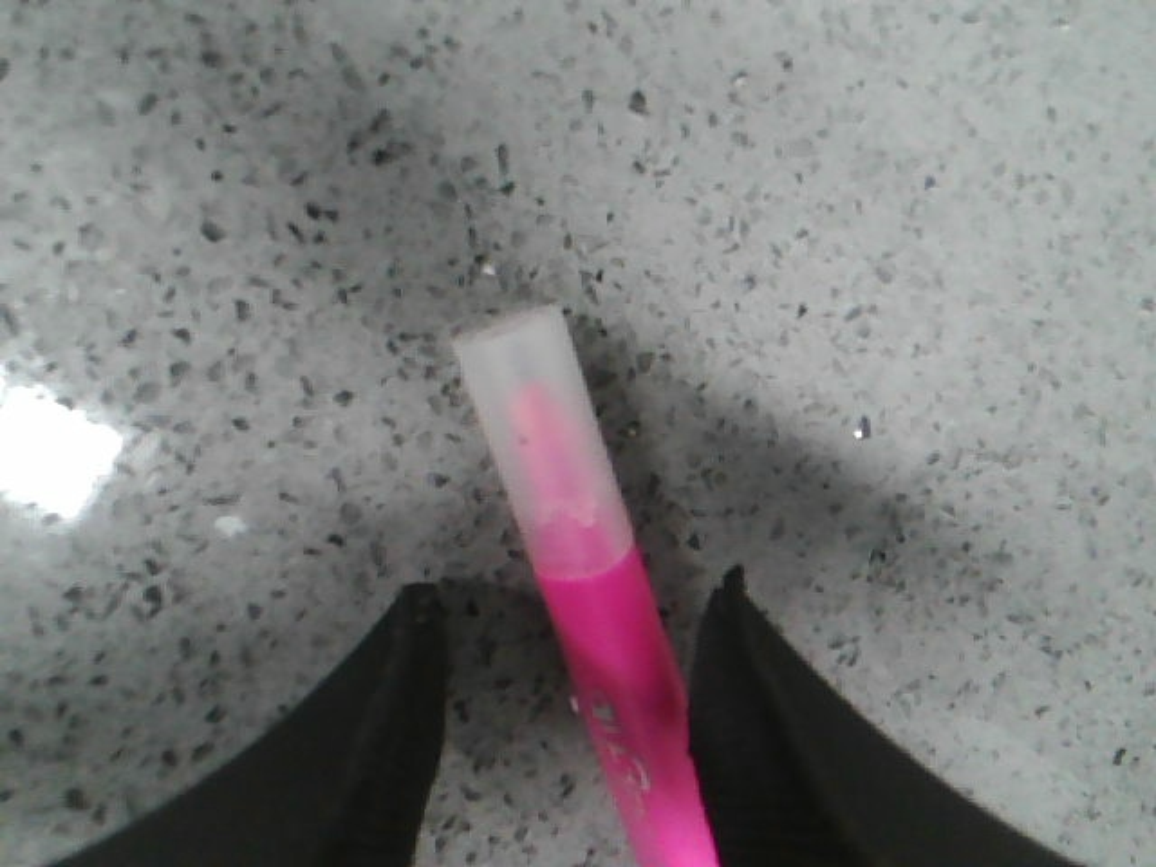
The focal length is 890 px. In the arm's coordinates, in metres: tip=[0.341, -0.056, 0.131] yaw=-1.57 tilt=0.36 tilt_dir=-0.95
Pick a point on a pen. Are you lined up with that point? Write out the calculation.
Pen: at (587, 624)
Spot straight below the gripper: (559, 628)
Offset right in the image ≈ 0.003 m
Offset up in the image ≈ 0.001 m
Image right, in the arm's axes = (cos(yaw), sin(yaw)) = (cos(-1.57), sin(-1.57)) = (0.001, -1.000)
Image up, in the arm's axes = (-sin(yaw), cos(yaw)) = (1.000, 0.001)
Move = offset right × image right + offset up × image up = 0.003 × (0.001, -1.000) + 0.001 × (1.000, 0.001) = (0.001, -0.003) m
Target = tip + move = (0.341, -0.056) + (0.001, -0.003) = (0.342, -0.059) m
Length of the move = √(0.001² + (-0.003)²) = 0.003 m
Lined up (within 0.02 m)? 0.003 < 0.02, so yes
